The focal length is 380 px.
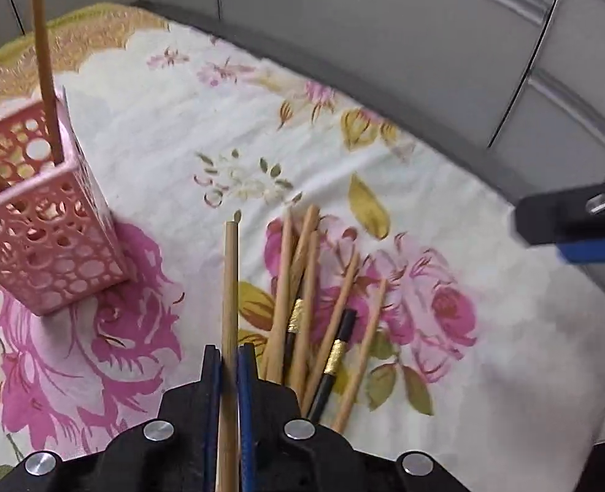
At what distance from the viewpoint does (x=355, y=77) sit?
2.496 feet

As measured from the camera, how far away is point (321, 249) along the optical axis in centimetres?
23.7

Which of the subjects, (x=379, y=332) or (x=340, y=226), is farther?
(x=340, y=226)

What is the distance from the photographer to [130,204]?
0.243 m

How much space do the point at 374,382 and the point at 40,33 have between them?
245 mm

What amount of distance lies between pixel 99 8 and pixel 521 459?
69.0 cm

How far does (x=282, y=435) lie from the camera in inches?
2.96

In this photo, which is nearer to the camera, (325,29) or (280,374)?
(280,374)

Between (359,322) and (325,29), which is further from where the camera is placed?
(325,29)

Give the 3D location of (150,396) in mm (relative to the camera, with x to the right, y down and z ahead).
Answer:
(-78, 79, 176)

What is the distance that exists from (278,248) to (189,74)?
0.706 feet

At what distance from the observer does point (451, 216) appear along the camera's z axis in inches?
10.29

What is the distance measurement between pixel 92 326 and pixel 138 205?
91mm

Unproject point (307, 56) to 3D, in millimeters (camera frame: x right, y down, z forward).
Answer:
(26, -436, 802)

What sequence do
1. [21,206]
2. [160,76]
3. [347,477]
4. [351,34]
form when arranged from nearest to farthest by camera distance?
[347,477] < [21,206] < [160,76] < [351,34]

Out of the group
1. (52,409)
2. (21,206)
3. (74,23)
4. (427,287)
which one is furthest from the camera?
(74,23)

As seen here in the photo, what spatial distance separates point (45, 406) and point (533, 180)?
2.577 feet

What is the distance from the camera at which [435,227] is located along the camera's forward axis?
255mm

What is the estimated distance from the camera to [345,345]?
20.3 cm

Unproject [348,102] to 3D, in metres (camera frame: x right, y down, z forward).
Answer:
(0.044, -0.127, 0.323)

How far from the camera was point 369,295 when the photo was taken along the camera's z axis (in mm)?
223

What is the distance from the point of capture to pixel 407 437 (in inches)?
7.05

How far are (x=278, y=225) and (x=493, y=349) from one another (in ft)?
0.521
